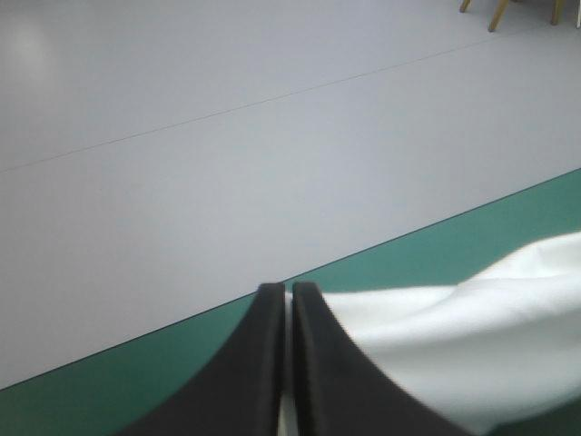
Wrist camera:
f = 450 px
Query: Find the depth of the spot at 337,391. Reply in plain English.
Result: Around 7.0 centimetres.
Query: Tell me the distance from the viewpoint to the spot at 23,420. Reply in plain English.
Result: 45.7 centimetres, roughly.
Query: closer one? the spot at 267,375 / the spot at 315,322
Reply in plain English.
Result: The spot at 267,375 is closer.
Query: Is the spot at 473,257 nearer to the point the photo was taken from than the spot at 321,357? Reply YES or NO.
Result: NO.
